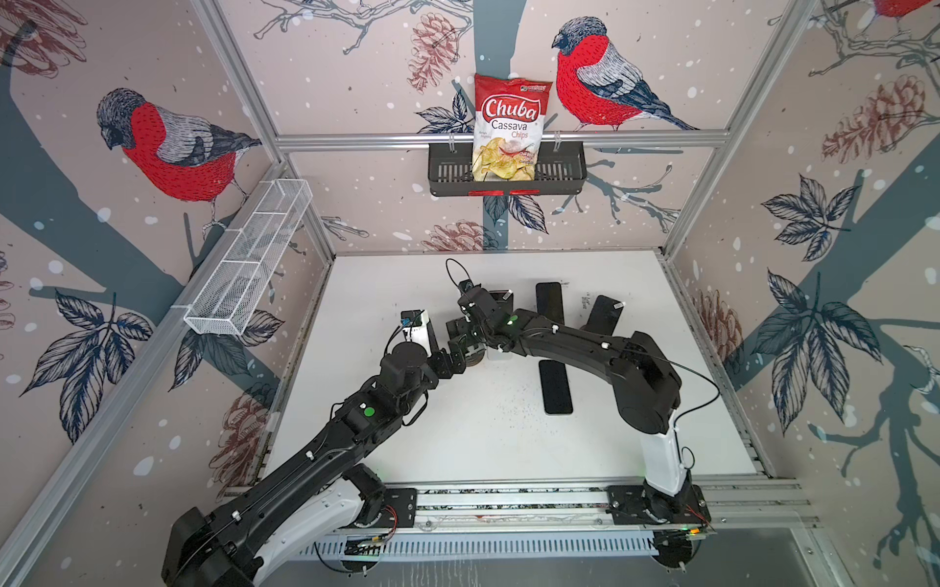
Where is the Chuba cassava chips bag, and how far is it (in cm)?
(507, 111), 84.2 cm
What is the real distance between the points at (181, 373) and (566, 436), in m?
0.812
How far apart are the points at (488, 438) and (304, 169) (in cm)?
89.3
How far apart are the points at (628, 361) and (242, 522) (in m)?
0.546
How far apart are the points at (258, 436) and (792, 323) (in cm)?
127.3
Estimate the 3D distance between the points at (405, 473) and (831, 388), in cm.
88.6
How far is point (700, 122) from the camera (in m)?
0.930
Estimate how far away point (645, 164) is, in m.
1.034
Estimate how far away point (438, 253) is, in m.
1.267
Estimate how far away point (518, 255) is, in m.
1.269
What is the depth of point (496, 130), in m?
0.857
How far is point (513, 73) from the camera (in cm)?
86.3
